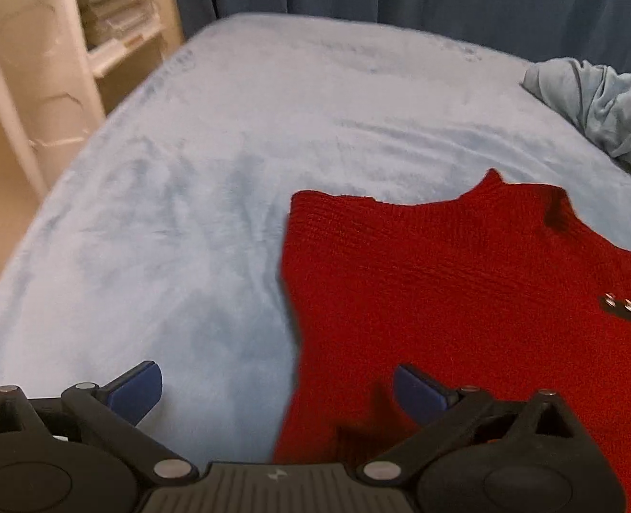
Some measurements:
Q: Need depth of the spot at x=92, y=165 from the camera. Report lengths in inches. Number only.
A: 13.2
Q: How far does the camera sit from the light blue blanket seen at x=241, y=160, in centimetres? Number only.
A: 35.0
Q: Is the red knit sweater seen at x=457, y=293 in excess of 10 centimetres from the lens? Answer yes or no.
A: Yes.
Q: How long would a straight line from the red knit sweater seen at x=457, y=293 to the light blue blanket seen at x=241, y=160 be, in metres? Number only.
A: 0.245
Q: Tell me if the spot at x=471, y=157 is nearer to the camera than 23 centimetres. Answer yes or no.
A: No.
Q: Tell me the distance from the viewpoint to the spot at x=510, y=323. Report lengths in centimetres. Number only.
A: 20.9
